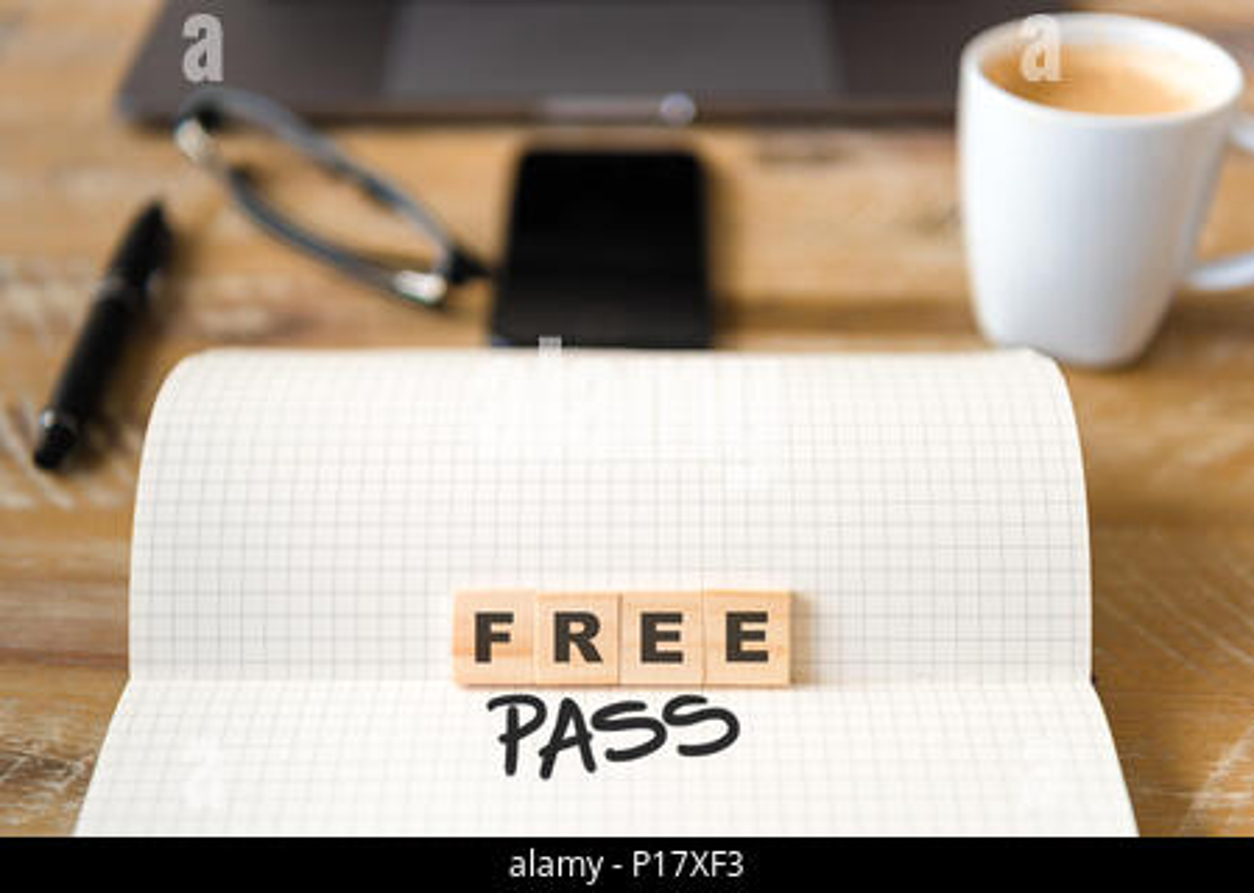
The physical width of the black pen comes out to 1.3 centimetres.
The real-world width of the smartphone is close to 6.8 centimetres.
The real-world width of the wooden letter block located at (x=747, y=637) is close to 2.0 centimetres.
Looking through the camera, the open notebook is about 46.4 centimetres away.
The white coffee mug is approximately 9.4 centimetres in width.
